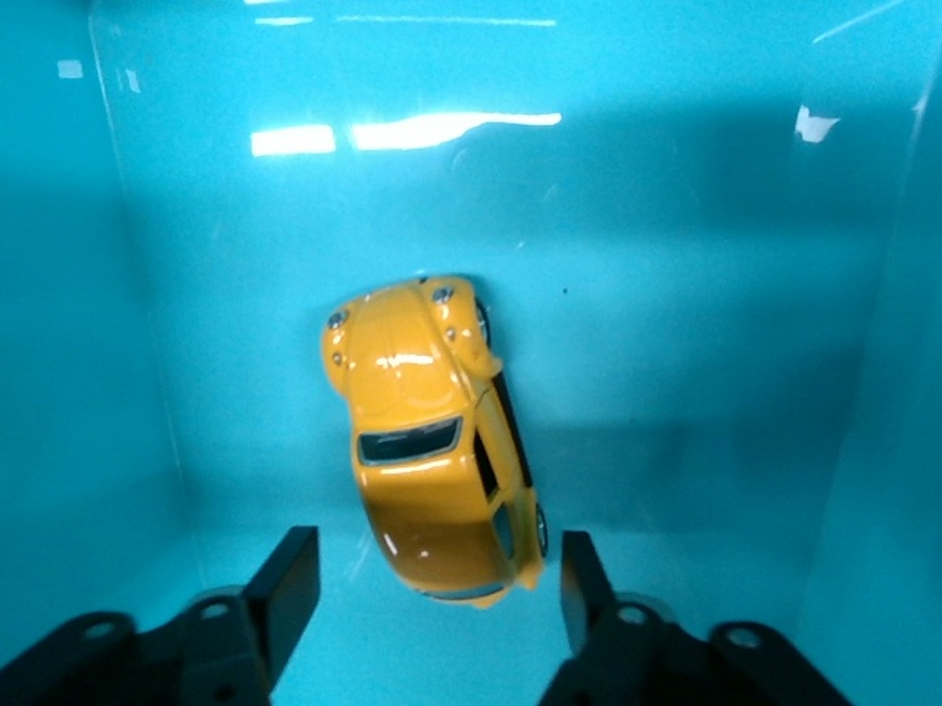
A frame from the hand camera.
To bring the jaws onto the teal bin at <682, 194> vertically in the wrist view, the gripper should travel 11 centimetres up.
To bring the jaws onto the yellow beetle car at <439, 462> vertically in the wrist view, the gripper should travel 4 centimetres up.
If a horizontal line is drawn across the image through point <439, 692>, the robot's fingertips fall above it.
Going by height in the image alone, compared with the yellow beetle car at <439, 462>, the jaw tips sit lower.
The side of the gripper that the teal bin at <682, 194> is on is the right.
